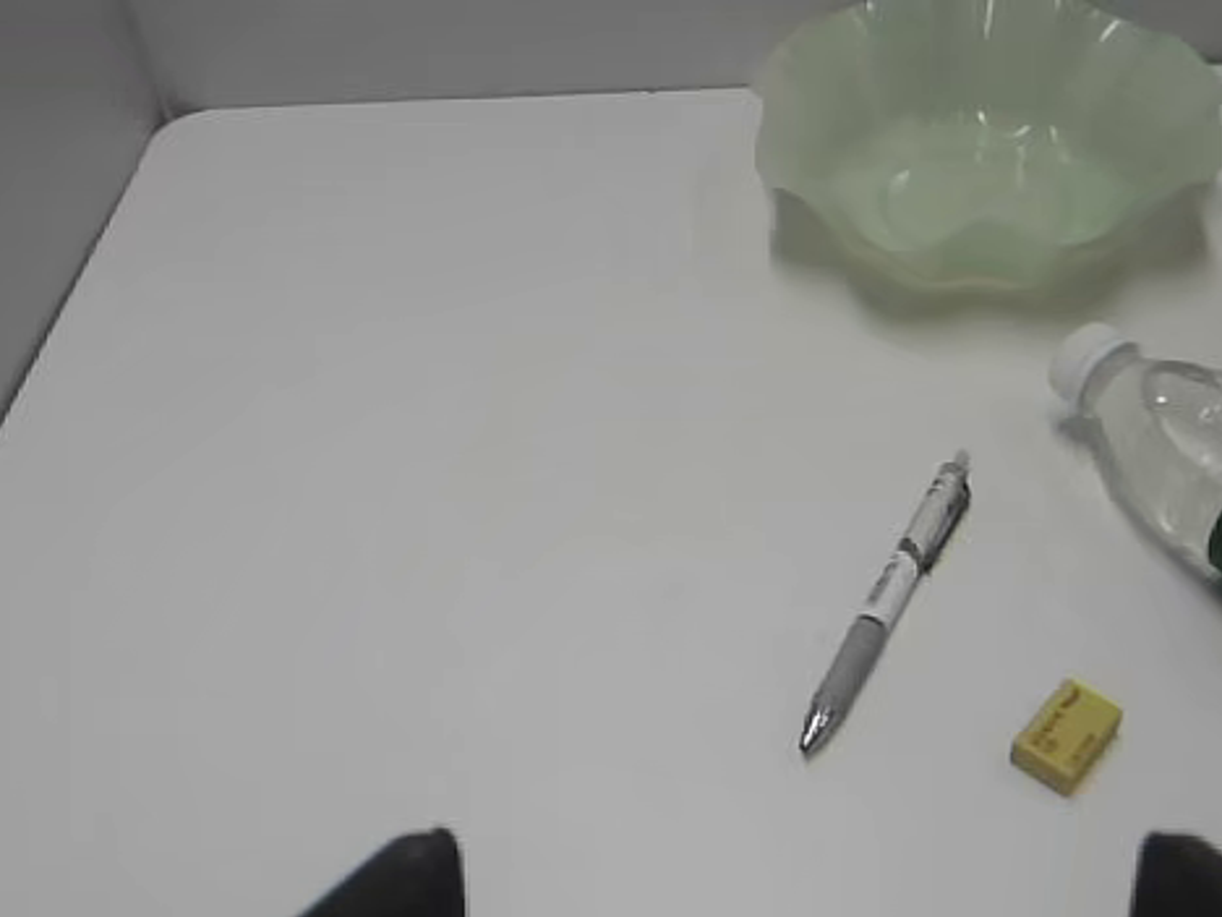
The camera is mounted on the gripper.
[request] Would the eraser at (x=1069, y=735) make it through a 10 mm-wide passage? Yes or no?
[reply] No.
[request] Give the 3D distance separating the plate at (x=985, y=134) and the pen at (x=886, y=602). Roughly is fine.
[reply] 31 cm.
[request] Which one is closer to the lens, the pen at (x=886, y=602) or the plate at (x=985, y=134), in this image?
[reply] The pen.
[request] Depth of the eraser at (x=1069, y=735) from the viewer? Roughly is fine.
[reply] 40 cm.
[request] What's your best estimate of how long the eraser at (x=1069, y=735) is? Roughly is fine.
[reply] 4 cm.
